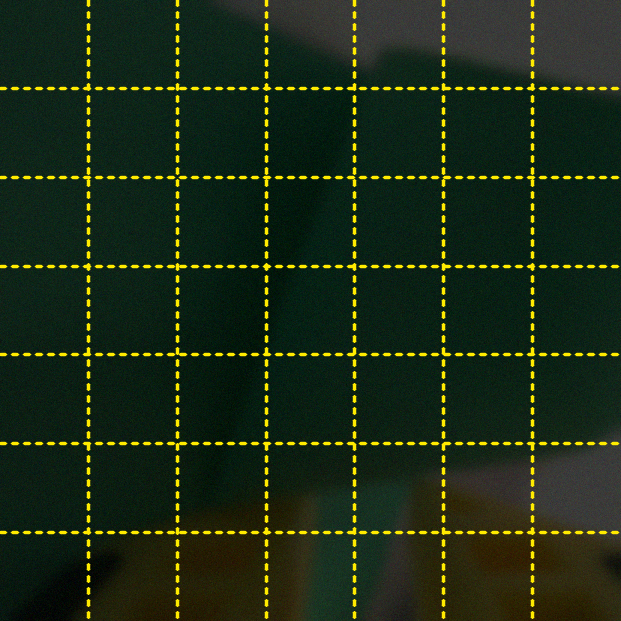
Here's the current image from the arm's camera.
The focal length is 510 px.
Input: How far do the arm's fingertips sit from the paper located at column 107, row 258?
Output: 0.063 m.
